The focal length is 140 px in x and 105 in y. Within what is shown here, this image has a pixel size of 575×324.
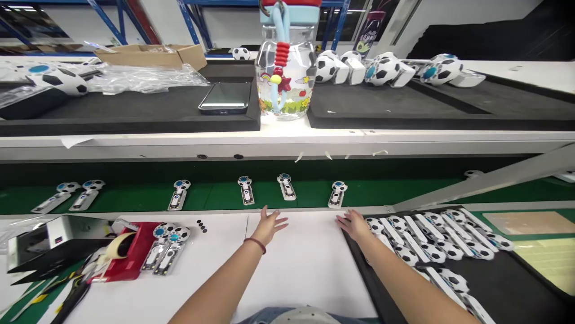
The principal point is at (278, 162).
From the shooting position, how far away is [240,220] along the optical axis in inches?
22.82

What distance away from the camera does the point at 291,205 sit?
642 millimetres

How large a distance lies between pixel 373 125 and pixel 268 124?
16.4cm

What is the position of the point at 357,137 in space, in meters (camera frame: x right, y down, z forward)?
(0.120, -0.050, 0.215)

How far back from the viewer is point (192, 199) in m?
0.658

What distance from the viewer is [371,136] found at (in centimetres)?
21.6

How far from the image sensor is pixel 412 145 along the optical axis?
0.250m

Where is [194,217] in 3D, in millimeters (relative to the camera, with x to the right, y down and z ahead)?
(-351, 305, 594)

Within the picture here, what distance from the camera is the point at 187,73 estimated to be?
31.9 cm

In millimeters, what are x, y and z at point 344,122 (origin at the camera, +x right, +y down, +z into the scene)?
(102, -82, 218)

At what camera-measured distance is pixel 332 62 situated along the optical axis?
1.050 ft

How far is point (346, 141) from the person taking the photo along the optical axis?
8.48 inches

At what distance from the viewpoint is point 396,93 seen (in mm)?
310
